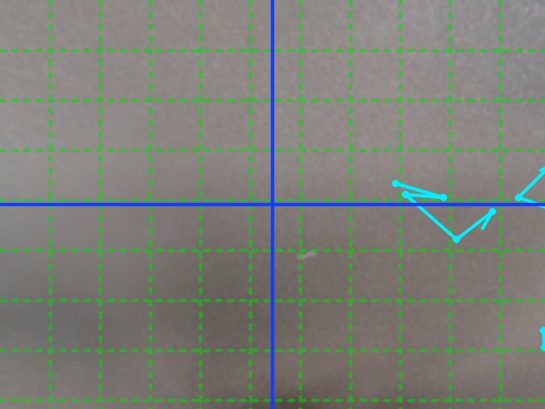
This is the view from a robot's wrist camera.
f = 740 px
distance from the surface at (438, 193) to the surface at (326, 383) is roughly 0.045 m
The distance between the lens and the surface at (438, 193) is 0.144 m.
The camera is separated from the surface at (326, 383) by 0.152 m.
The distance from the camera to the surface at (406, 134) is 0.144 m.
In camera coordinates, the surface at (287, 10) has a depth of 0.144 m.
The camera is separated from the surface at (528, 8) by 0.138 m.
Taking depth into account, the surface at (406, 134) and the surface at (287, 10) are 0.033 m apart.
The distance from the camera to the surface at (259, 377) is 0.153 m.
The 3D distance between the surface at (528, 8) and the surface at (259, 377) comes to 0.091 m.
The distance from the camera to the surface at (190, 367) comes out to 0.155 m.
